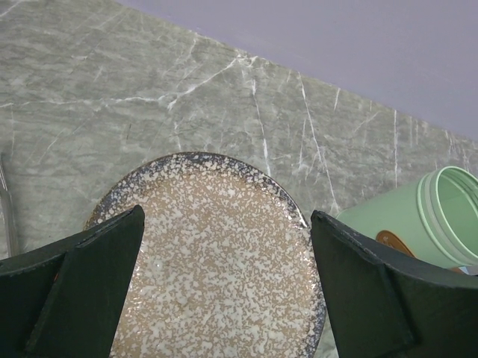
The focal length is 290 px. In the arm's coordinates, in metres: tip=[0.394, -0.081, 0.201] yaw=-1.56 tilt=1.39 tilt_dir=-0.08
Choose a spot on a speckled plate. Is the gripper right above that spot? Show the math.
Speckled plate: pixel (223, 313)
Going straight down, the gripper lands at: (159, 273)
Gap right in the picture: about 0.071 m
Gap up in the picture: about -0.035 m
Picture right, in the arm's axes = (cos(yaw), sin(yaw)) = (cos(-1.56), sin(-1.56)) = (0.011, -1.000)
Picture up, in the arm's axes = (-sin(yaw), cos(yaw)) = (1.000, 0.011)
Move = gap right * picture right + gap up * picture up = 0.071 * (0.011, -1.000) + (-0.035) * (1.000, 0.011) = (-0.034, -0.071) m
Target = tip + move = (0.394, -0.081) + (-0.034, -0.071) = (0.360, -0.152) m
Distance to move = sqrt((-0.034)^2 + (-0.071)^2) = 0.079 m
Lined up (within 0.02 m)? 0.079 >= 0.02, so no
